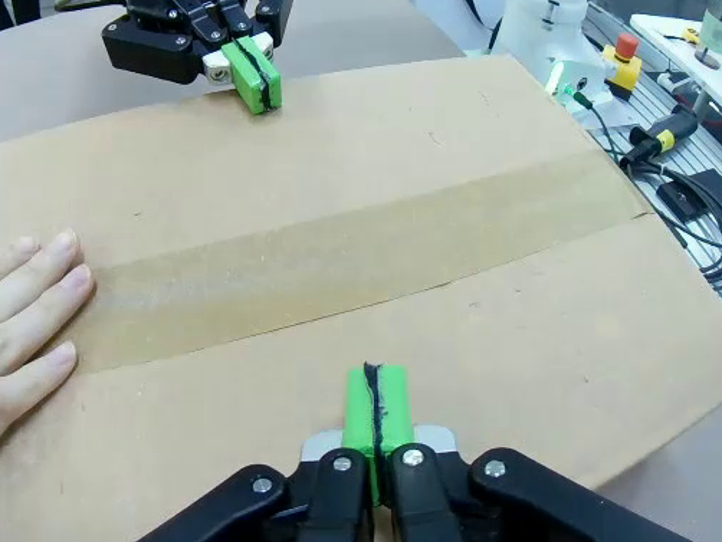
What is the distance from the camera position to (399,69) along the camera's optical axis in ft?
0.901

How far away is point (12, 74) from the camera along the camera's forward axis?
46.6 centimetres

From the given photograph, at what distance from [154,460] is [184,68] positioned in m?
0.199

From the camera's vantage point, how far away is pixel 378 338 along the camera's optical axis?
17.3cm

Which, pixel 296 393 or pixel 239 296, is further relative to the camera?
pixel 239 296

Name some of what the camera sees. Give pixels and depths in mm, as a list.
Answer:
- cardboard box (486, 317): 181 mm
- tape strip (358, 245): 197 mm

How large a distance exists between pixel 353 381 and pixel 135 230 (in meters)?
0.116

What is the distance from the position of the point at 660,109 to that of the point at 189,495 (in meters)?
0.917

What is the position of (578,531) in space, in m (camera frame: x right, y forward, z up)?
(0.039, 0.078, -0.046)

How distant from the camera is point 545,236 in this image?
205mm

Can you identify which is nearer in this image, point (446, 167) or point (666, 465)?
point (446, 167)

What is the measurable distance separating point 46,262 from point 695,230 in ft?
2.289

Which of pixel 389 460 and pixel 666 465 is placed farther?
pixel 666 465

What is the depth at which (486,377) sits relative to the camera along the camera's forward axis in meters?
0.167

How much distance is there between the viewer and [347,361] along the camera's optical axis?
0.168 m

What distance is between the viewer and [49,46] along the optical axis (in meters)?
0.505

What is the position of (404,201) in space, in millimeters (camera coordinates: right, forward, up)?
(18, 213, 28)

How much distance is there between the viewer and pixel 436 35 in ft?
1.788
